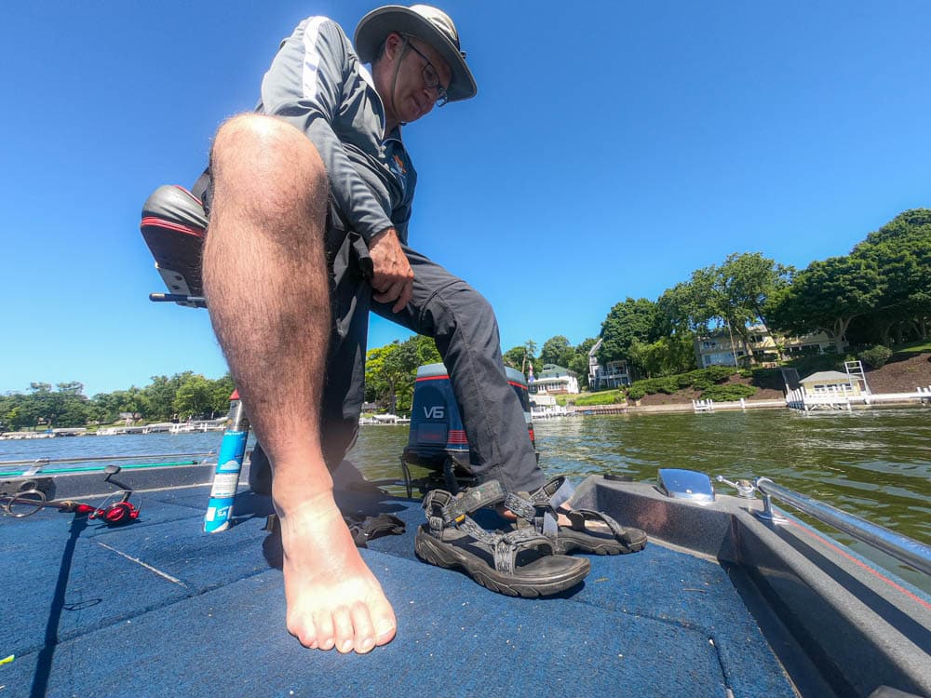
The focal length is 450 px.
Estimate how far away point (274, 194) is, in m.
0.566
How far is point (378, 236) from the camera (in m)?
0.741
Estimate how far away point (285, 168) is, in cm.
58.1
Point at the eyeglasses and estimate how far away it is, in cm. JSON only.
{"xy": [429, 74], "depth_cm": 102.8}
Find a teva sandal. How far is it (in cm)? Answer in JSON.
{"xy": [492, 549], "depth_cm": 65.0}
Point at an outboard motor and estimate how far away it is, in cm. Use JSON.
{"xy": [447, 425], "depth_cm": 169.6}
